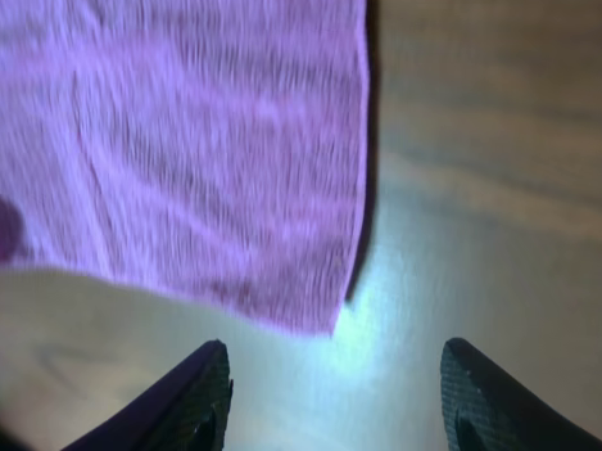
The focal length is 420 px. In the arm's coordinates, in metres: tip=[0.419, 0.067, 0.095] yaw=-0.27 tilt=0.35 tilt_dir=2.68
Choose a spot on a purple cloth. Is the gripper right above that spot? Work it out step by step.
Purple cloth: pixel (146, 112)
Where the gripper would land: (411, 216)
Error right in the image ≈ -0.145 m
Error up in the image ≈ 0.040 m
Image right, in the arm's axes = (cos(yaw), sin(yaw)) = (cos(-0.27), sin(-0.27)) = (0.964, -0.267)
Image up, in the arm's axes = (-sin(yaw), cos(yaw)) = (0.267, 0.964)
Move = error right × image right + error up × image up = -0.145 × (0.964, -0.267) + 0.040 × (0.267, 0.964) = (-0.129, 0.077) m
Goal = tip + move = (0.419, 0.067) + (-0.129, 0.077) = (0.290, 0.144) m
Distance to move = √((-0.129)² + 0.077²) = 0.150 m
Lined up (within 0.02 m)? 0.150 ≥ 0.02, so no
